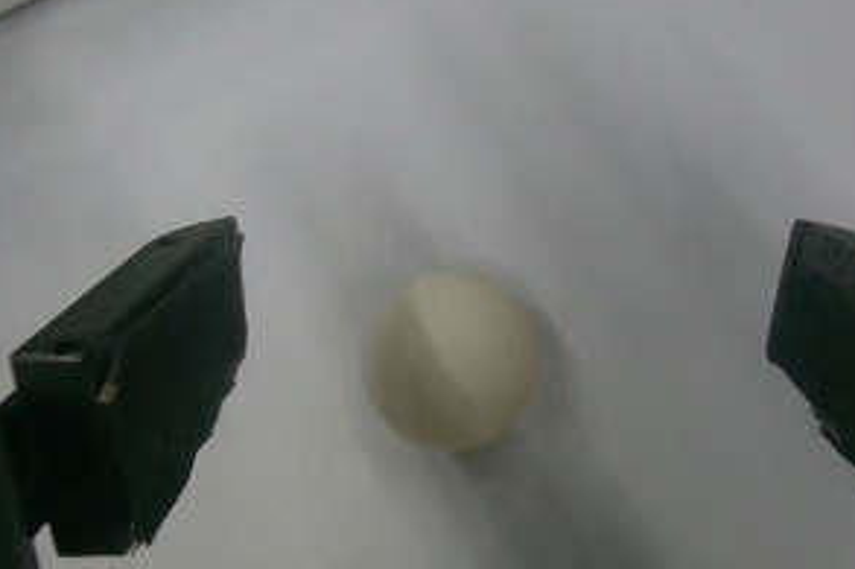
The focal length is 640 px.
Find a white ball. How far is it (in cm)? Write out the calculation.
Pixel: (450, 357)
Opposite edges: (403, 435), (503, 292)
Apparent size = √((503 − 403)² + (435 − 292)²) = 174 px
True size ≈ 3.7 cm
Depth = focal length × true size / apparent size = 640 × 3.7 / 174 = 13.6 cm
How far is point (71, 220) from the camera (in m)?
0.180
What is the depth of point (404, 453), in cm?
15.9
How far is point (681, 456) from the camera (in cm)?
15.7
